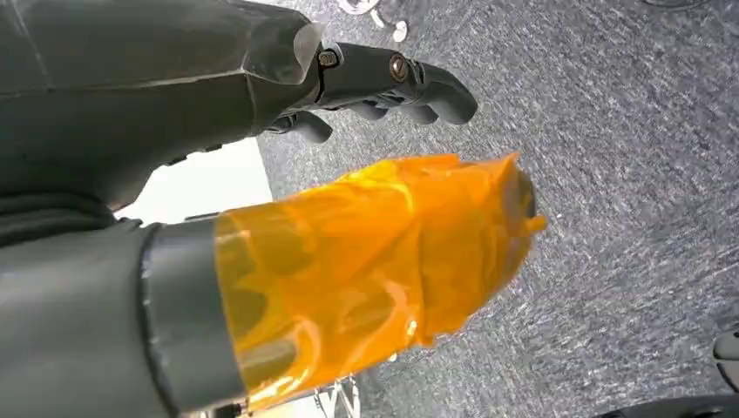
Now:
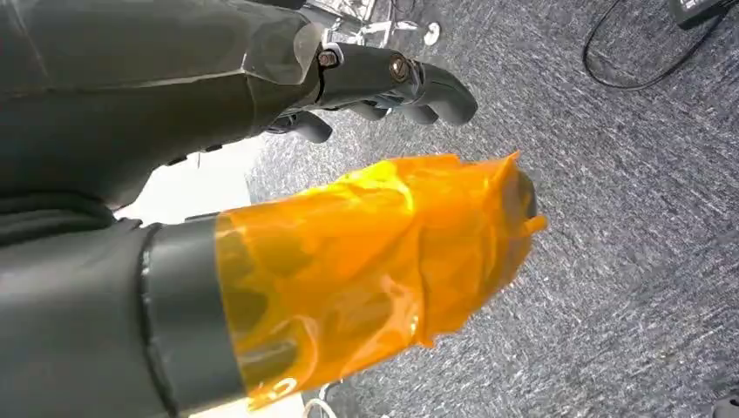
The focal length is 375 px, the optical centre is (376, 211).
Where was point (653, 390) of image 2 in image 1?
[656, 323]
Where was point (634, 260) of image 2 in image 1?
[655, 197]
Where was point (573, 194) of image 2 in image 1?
[597, 128]
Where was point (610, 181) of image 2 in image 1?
[639, 114]
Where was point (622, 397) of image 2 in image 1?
[624, 329]
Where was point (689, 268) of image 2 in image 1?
[713, 206]
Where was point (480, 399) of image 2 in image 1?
[483, 329]
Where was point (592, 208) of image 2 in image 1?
[615, 143]
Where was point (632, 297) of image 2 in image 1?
[647, 234]
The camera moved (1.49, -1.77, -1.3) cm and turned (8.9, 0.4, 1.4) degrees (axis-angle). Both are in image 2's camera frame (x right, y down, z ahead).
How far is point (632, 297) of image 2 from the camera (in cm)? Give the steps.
Same point in image 1: (647, 234)
Lens distortion: small
With the camera's turn undone = (647, 234) rotated by (-8.9, -0.4, -1.4) degrees = (650, 286)
Disparity in x = 650 - 632 = 18 px
Pixels from centre = 650 - 376 = 274 px
Depth = (focal length * move right - pixels from centre * move ahead) / disparity = (375 * 1.49 - 274 * (-1.3)) / 18 = (558.75 - (-356.2)) / 18 = 914.95 / 18 = 50.8 cm
